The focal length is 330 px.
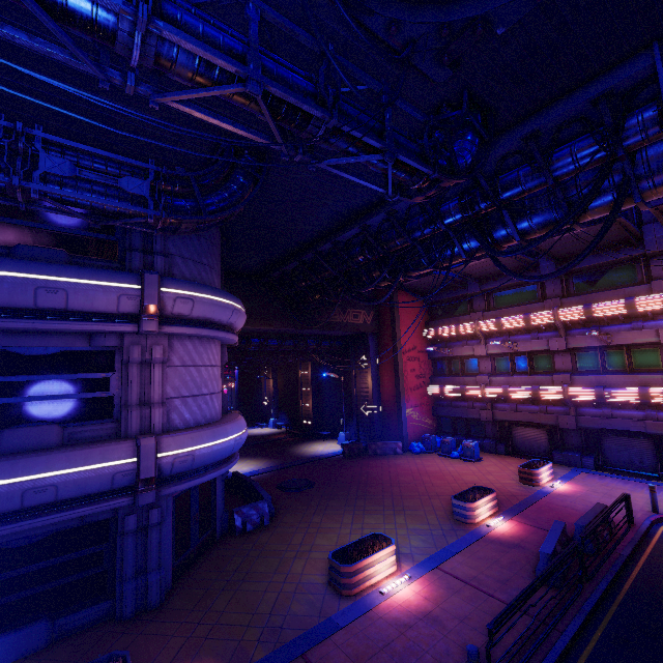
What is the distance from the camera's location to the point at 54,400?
8938mm

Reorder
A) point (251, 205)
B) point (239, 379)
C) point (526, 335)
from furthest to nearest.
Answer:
1. point (239, 379)
2. point (526, 335)
3. point (251, 205)

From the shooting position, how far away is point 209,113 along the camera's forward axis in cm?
479

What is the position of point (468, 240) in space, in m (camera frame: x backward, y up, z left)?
(-12.36, 3.38, -5.12)

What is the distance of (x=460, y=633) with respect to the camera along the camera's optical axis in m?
7.88

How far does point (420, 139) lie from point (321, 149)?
3248 mm

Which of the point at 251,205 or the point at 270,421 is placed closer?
the point at 251,205

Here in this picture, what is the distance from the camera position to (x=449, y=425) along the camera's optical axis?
88.9 feet

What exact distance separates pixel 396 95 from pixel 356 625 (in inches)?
449

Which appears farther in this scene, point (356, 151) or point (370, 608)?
point (370, 608)

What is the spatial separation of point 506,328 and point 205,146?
21.4 m

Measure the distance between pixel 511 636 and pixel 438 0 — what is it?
12.7 m

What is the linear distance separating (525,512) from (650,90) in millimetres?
14713

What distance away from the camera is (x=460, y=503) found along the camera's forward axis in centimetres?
1341

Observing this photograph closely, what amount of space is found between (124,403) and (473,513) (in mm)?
13195

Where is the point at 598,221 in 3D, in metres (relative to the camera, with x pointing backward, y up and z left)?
(-19.70, 6.56, -15.85)

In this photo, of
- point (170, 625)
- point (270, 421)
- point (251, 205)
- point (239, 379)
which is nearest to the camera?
point (170, 625)

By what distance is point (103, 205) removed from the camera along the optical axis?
7297mm

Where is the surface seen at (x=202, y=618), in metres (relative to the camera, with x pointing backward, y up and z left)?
(-8.73, -7.57, 3.40)

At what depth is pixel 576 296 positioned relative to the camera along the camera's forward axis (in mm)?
19844

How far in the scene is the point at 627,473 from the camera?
709 inches

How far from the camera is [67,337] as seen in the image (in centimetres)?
916

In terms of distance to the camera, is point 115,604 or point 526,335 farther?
point 526,335
